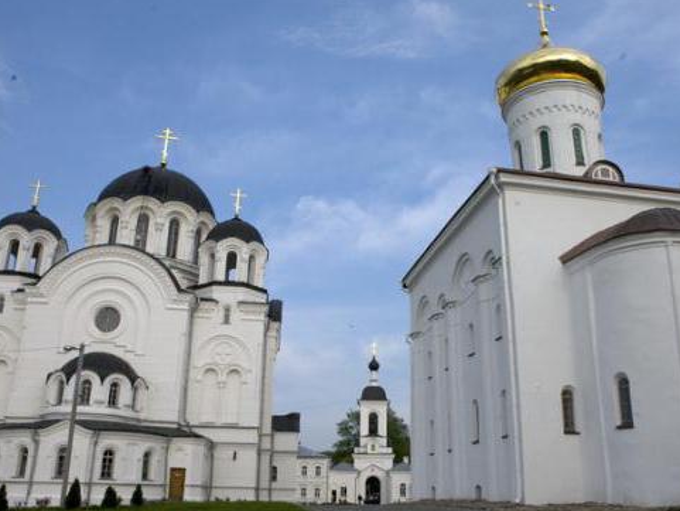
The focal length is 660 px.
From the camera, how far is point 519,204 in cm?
1891

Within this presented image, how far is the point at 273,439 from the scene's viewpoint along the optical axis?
3830 cm

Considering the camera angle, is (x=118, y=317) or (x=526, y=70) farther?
(x=118, y=317)

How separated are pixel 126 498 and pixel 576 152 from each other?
22.8 m

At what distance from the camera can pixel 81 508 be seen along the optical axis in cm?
2056

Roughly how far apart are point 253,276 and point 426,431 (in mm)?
15935

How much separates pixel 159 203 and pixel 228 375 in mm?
11432

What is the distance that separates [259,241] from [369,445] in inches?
1127

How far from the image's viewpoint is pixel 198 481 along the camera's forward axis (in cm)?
3079

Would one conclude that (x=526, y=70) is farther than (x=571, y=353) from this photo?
Yes

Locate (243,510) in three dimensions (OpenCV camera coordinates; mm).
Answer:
(-2514, 6691, 17624)

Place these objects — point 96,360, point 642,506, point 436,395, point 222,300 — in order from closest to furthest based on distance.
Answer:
1. point 642,506
2. point 436,395
3. point 96,360
4. point 222,300

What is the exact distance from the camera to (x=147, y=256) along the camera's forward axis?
34.4 meters

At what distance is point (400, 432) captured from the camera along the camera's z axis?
259ft

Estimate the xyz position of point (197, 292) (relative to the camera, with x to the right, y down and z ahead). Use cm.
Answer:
(-783, 202, 3699)

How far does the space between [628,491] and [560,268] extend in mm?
6174

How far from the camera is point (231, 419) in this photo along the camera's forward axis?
34.1 m

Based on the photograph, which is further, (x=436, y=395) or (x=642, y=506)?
(x=436, y=395)

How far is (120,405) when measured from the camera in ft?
99.4

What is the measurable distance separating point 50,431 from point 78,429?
1.23 meters

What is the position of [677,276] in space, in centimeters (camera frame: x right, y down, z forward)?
(829, 52, 1585)

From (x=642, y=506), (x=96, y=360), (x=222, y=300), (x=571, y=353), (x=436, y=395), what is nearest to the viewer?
(x=642, y=506)

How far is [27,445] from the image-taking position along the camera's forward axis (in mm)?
28502
